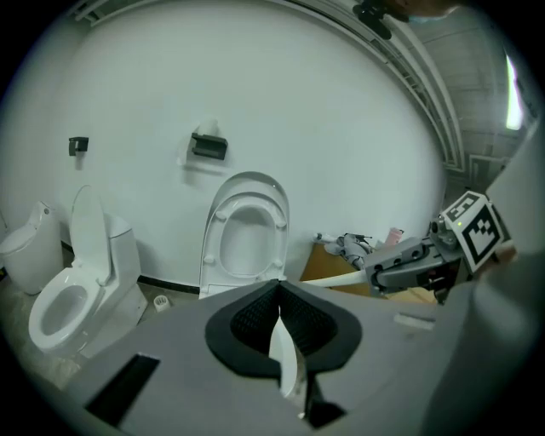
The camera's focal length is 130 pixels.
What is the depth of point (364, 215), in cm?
95.5
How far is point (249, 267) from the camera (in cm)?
59.4
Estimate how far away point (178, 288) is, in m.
0.805
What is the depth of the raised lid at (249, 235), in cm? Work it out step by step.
Actual size ≈ 34.7 cm
Edges: (205, 233), (287, 238)
Apparent size = √((287 − 205)² + (238 − 233)²) = 82 px
Distance = focal length × actual size ÷ apparent size = 130 × 34.7 ÷ 82 = 55.0 cm
